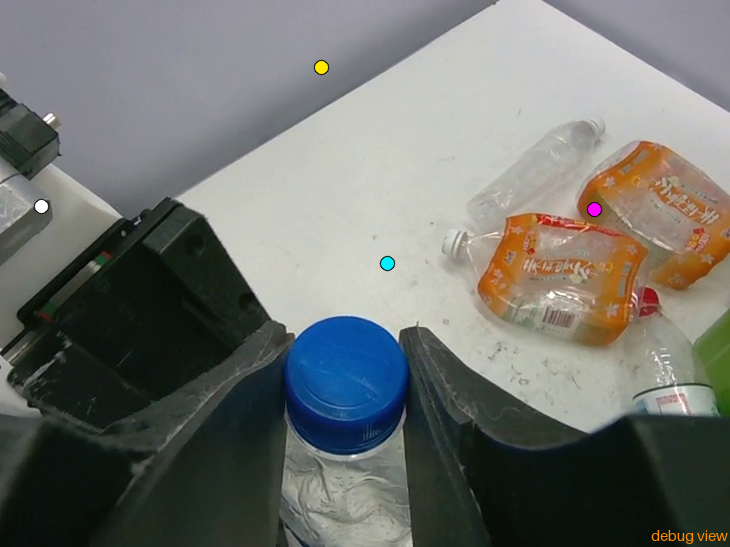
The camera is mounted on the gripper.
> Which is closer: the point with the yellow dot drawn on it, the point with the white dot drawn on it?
point with the white dot drawn on it
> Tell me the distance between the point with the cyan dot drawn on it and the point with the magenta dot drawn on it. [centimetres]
23
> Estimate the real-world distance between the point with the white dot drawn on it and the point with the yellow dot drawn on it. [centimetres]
65
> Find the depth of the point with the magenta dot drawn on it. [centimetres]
53
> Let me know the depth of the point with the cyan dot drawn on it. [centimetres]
58
